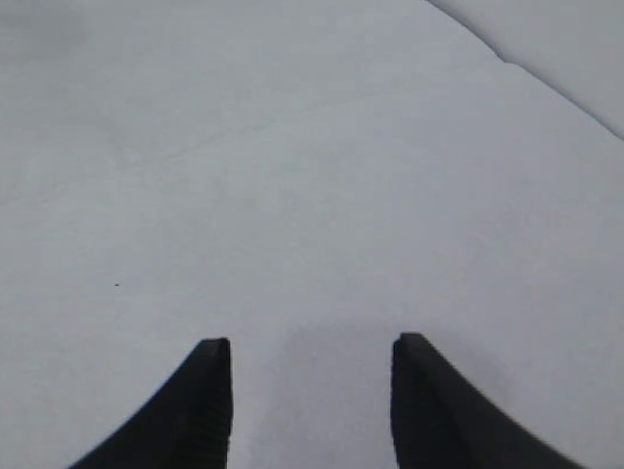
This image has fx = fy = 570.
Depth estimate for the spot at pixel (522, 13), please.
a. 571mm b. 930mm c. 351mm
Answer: c
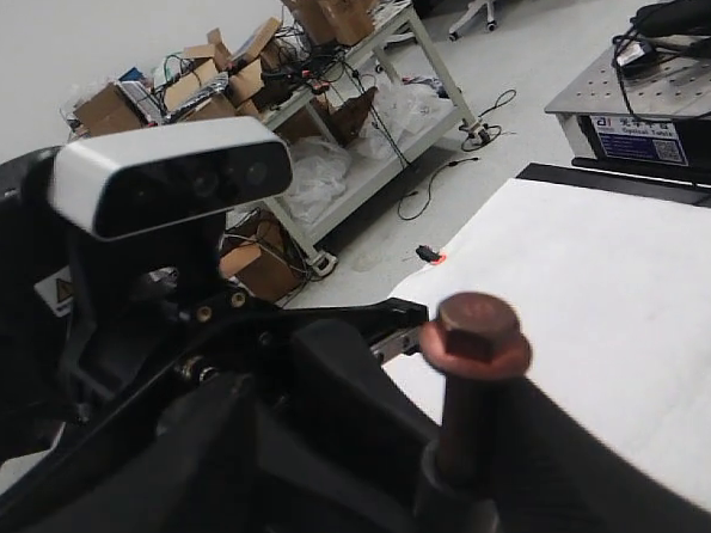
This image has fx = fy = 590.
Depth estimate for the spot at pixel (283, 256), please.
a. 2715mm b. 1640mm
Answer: a
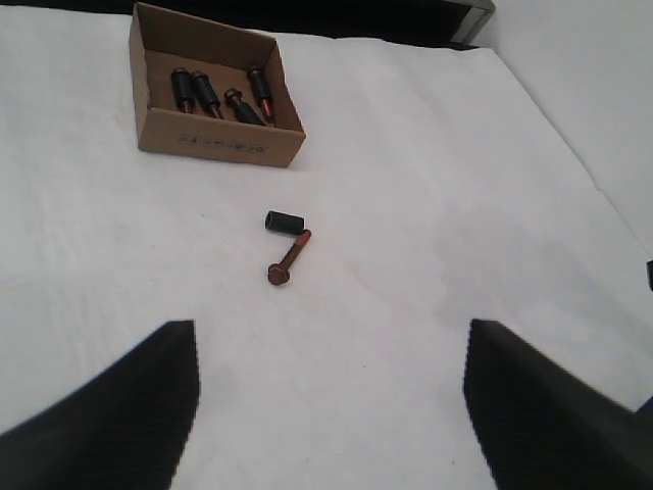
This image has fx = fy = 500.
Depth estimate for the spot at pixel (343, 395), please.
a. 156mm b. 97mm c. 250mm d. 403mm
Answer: d
